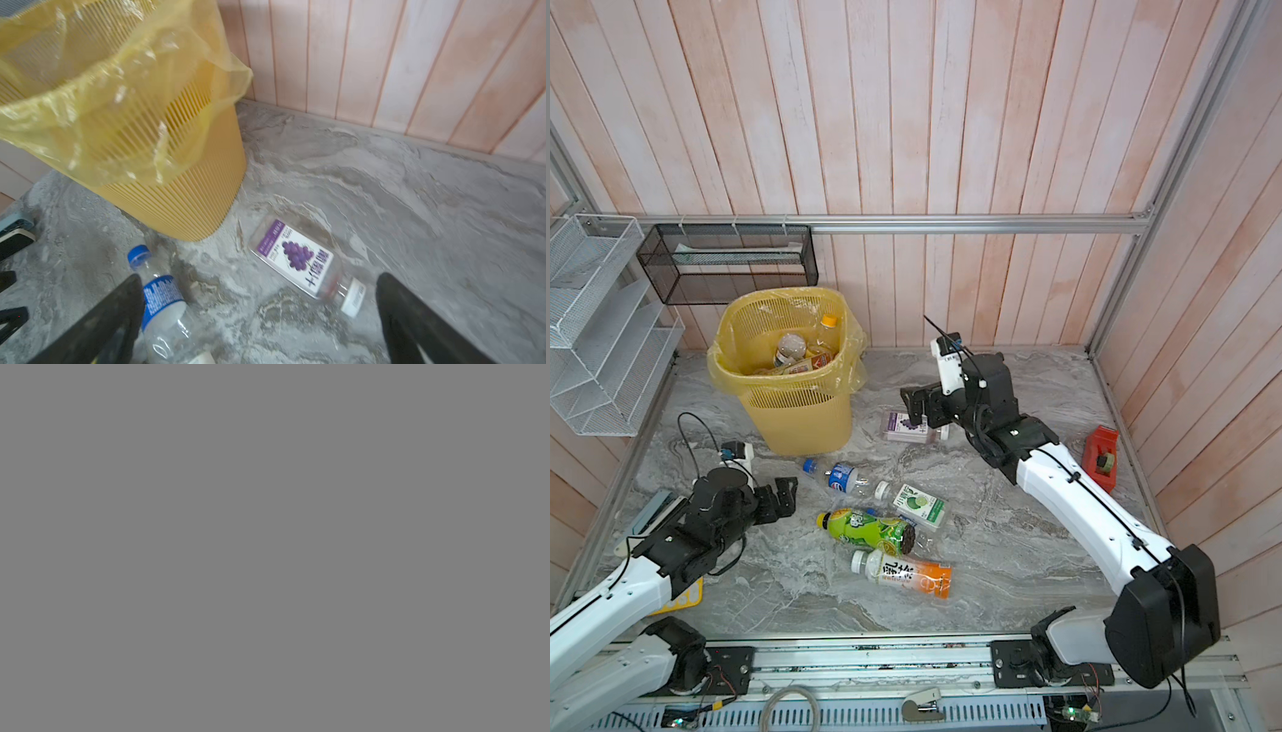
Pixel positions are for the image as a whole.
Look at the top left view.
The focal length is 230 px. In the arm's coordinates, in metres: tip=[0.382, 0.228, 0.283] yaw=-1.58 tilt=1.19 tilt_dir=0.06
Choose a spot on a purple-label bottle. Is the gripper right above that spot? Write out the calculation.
Purple-label bottle: pixel (297, 261)
Where the gripper would land: (294, 342)
Offset right in the picture ~ 0.014 m
Offset up in the picture ~ 0.078 m
Picture right, in the arm's axes = (cos(yaw), sin(yaw)) = (cos(-1.58), sin(-1.58)) = (-0.009, -1.000)
Picture up, in the arm's axes = (-sin(yaw), cos(yaw)) = (1.000, -0.009)
Move = offset right * picture right + offset up * picture up = 0.014 * (-0.009, -1.000) + 0.078 * (1.000, -0.009) = (0.078, -0.015) m
Target = tip + move = (0.382, 0.228) + (0.078, -0.015) = (0.460, 0.213) m
Length of the move = sqrt(0.078**2 + (-0.015)**2) = 0.079 m
Lined up (within 0.02 m)? 0.079 >= 0.02, so no
